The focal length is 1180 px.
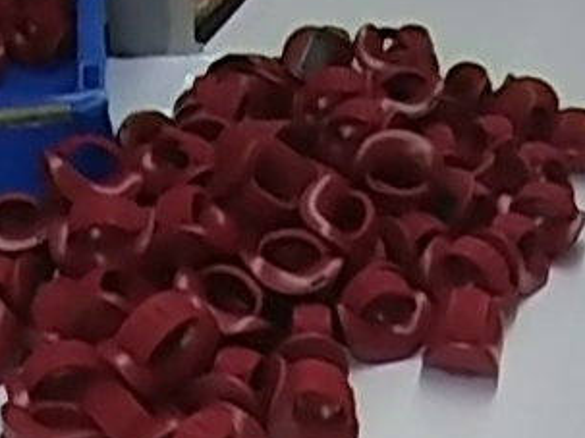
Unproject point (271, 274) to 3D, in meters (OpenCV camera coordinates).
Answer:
(-0.008, 0.021, 0.451)

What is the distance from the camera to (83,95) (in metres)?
0.52

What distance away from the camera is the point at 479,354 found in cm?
44.9

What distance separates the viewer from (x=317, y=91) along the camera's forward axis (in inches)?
22.16

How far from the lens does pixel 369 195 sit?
19.39 inches

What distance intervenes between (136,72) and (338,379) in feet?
1.00

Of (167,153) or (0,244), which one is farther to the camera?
(167,153)

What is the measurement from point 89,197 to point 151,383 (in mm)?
99

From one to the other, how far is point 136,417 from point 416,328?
131 millimetres

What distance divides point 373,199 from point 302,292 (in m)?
0.07

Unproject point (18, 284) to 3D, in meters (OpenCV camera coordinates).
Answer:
(-0.106, 0.025, 0.457)

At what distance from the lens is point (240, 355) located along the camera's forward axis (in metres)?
0.42

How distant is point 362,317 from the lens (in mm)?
460

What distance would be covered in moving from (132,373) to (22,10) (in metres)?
0.35

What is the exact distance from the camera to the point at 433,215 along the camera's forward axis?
0.50 m

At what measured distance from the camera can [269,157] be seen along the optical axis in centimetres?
47.5

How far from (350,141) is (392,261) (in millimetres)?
77

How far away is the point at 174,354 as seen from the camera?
40.4 cm

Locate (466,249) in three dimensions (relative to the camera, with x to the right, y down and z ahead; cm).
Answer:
(7.1, 1.3, 48.1)
